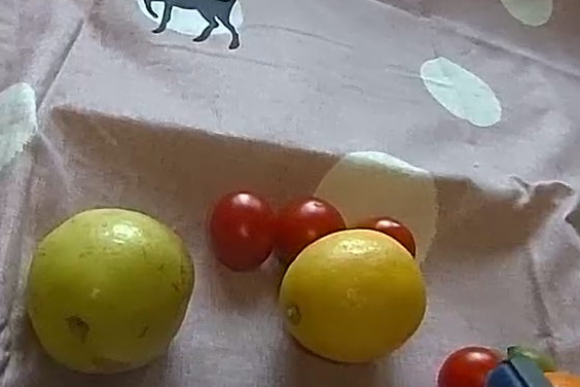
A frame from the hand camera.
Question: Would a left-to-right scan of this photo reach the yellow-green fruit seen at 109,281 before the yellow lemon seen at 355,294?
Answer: yes

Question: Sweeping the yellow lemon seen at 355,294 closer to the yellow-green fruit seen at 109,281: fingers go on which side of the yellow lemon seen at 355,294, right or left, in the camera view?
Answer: right

